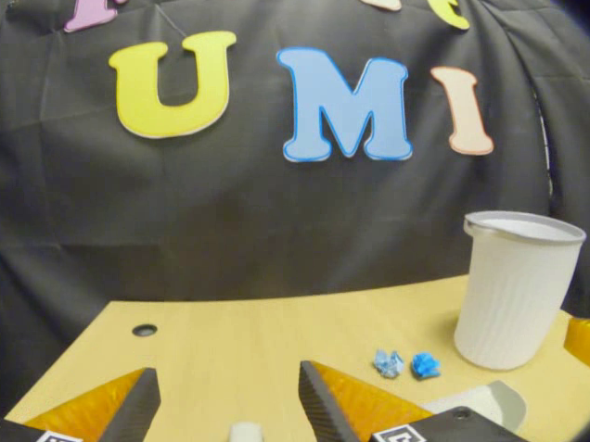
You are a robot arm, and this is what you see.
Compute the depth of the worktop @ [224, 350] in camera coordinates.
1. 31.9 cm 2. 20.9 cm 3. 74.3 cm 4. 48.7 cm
4. 48.7 cm

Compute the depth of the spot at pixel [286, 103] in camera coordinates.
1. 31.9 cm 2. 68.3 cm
2. 68.3 cm

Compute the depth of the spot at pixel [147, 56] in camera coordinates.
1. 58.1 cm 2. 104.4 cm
1. 58.1 cm

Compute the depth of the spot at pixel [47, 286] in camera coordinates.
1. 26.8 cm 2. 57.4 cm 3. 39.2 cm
2. 57.4 cm

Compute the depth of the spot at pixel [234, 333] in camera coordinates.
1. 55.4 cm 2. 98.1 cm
1. 55.4 cm

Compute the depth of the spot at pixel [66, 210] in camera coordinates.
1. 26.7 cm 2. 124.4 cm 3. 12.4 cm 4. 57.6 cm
4. 57.6 cm

